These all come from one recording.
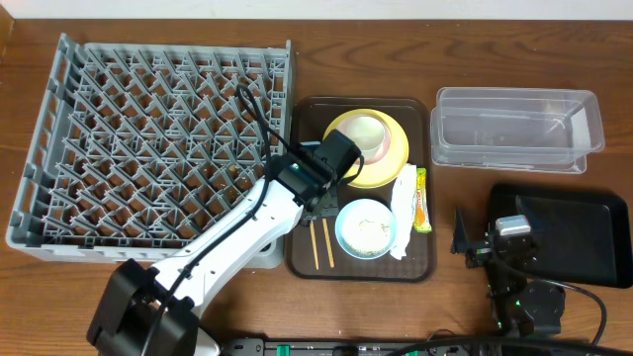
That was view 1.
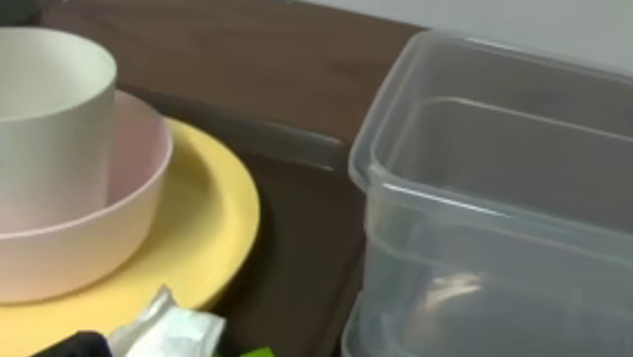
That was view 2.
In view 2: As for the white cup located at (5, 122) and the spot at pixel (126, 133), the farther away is the spot at pixel (126, 133).
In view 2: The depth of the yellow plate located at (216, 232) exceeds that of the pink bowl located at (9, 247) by 7 cm.
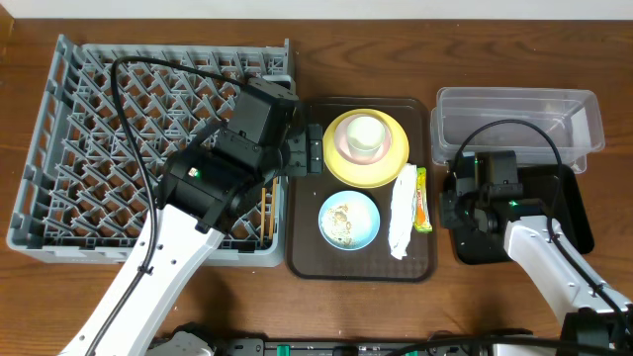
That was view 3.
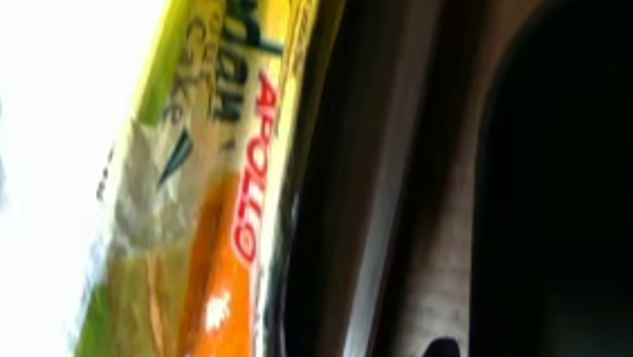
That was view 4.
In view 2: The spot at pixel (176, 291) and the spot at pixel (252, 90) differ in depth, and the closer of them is the spot at pixel (176, 291).
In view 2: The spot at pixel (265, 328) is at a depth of 32 cm.
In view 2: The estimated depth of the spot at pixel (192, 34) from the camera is 56 cm.
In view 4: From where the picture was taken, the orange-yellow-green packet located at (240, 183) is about 12 cm away.
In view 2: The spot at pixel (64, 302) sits 33 cm from the camera.
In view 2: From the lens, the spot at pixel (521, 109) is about 34 cm away.
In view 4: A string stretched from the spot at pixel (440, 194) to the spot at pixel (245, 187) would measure 3 cm.
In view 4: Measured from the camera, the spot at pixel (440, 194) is 12 cm away.
